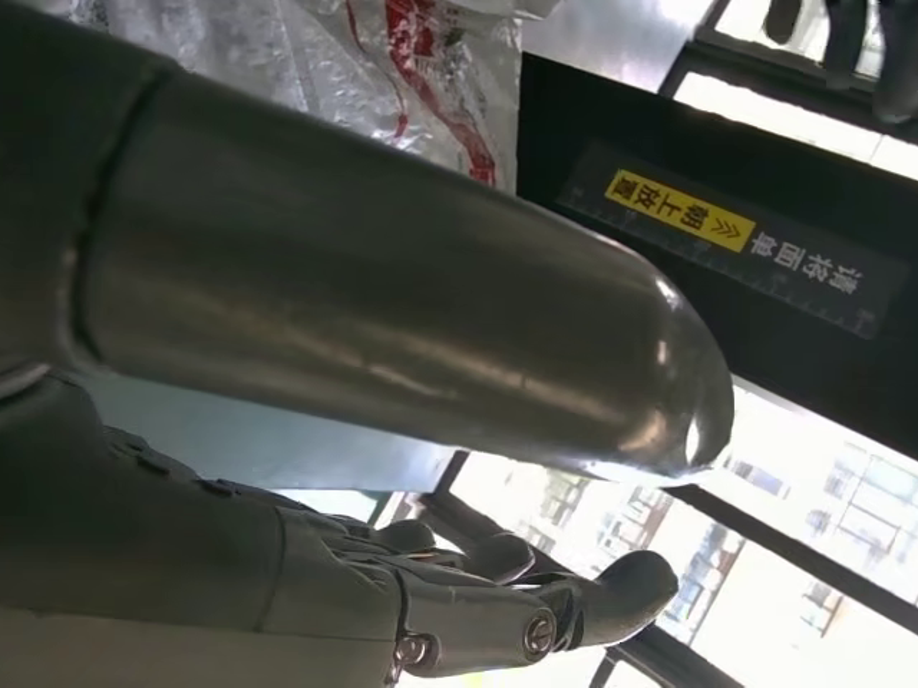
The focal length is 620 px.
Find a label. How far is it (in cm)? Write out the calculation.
Location: (643, 194)
Edges: (612, 183), (747, 237)
Span in the image = √((747 − 612)² + (237 − 183)²) = 145 px
Actual span ≈ 8.8 cm
Depth = focal length × actual span / span in the image = 620 × 8.8 / 145 = 37.6 cm
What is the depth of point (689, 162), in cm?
37.5
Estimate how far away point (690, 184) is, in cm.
37.2
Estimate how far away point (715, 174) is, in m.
0.369
